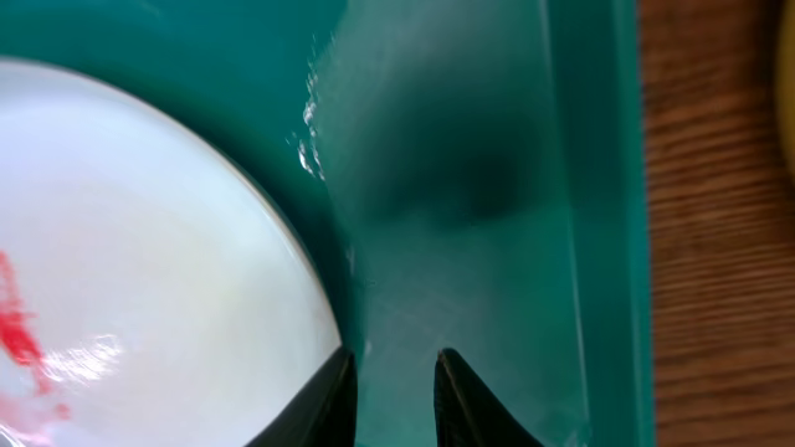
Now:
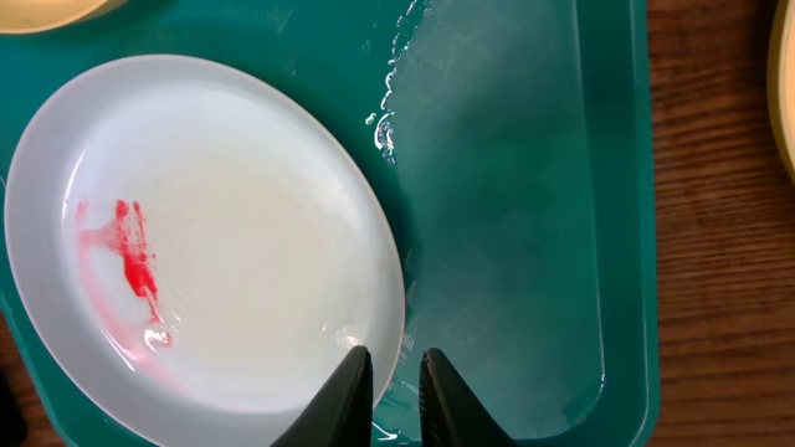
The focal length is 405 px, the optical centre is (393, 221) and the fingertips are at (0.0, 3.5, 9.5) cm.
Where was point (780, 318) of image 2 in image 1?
[788, 351]
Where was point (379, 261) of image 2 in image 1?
[314, 310]
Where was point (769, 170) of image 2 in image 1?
[775, 184]
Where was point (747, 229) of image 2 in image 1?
[750, 253]
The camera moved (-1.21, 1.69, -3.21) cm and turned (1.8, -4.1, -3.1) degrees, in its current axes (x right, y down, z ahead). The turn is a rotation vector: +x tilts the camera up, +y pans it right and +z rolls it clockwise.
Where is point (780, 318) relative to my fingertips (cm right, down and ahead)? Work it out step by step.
Match in image 1: (788, 351)
Lens distortion: small
With the camera's turn undone = (788, 351) rotated by (-1.8, 4.1, 3.1) degrees = (845, 400)
Parallax in y = 400 − 318 = 82 px
Pixels from centre = 400 − 221 = 179 px
Depth = (focal length × move down − pixels from centre × move ahead) ÷ parallax = (405 × 1.69 − 179 × (-3.21)) ÷ 82 = (684.45 − (-574.59)) ÷ 82 = 1259.04 ÷ 82 = 15.4 cm
Right of the camera ≈ 14.9 cm
Down from the camera ≈ 3.7 cm
Offset = (right, down, depth) − fingertips = (14.9, 3.7, 15.4) − (0.0, 3.5, 9.5) = (14.9, 0.2, 5.9) cm
Between the fingers? no
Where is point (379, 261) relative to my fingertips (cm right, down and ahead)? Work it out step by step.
Match in image 1: (314, 310)
Lens distortion: small
With the camera's turn undone = (314, 310) rotated by (-1.8, 4.1, 3.1) degrees = (338, 319)
Parallax in y = 319 − 261 = 58 px
Pixels from centre = 319 − 221 = 98 px
Depth = (focal length × move down − pixels from centre × move ahead) ÷ parallax = (405 × 1.69 − 98 × (-3.21)) ÷ 58 = (684.45 − (-314.58)) ÷ 58 = 999.03 ÷ 58 = 17.2 cm
Right of the camera = (x − centre x) × depth ÷ focal length = (379 − 393) × 17.2 ÷ 405 = -0.6 cm
Down from the camera = (y − centre y) × depth ÷ focal length = (261 − 221) × 17.2 ÷ 405 = 1.7 cm
Offset = (right, down, depth) − fingertips = (-0.6, 1.7, 17.2) − (0.0, 3.5, 9.5) = (-0.6, -1.8, 7.7) cm
Between the fingers? no
